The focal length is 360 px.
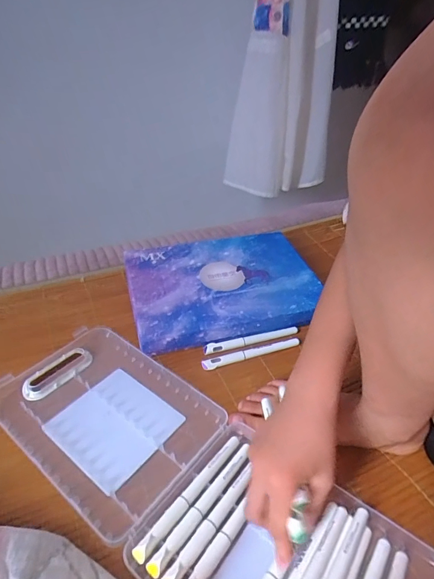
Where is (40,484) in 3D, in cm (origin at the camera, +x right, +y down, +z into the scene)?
(-16.0, 17.6, 32.7)

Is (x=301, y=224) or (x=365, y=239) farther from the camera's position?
(x=301, y=224)

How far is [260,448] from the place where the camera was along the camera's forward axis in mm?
284

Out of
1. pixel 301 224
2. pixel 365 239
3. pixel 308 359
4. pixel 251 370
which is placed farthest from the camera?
pixel 301 224

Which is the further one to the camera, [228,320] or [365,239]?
[228,320]

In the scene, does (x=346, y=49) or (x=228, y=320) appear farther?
(x=346, y=49)

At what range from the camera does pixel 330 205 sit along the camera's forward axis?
2.476 feet

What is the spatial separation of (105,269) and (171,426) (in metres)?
0.306

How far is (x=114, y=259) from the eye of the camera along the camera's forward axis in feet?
1.999

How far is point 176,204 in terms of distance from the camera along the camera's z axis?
3.500 ft

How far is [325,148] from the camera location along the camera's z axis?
99.9 cm

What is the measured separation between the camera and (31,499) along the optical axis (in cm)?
31.7

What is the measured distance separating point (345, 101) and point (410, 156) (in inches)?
38.10

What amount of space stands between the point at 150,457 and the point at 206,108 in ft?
2.308

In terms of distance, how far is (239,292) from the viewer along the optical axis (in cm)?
50.6

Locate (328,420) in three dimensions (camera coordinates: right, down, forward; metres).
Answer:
(0.086, 0.101, 0.277)

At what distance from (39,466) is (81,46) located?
0.407 meters

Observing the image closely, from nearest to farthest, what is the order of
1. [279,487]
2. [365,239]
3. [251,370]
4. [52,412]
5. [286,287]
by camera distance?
[365,239] < [279,487] < [52,412] < [251,370] < [286,287]

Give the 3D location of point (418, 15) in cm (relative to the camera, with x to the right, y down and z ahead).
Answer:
(50.4, -68.5, 90.2)

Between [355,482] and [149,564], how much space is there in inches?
7.80

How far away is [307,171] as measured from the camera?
1017mm

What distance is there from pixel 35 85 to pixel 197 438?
1.547ft

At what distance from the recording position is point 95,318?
50.5cm
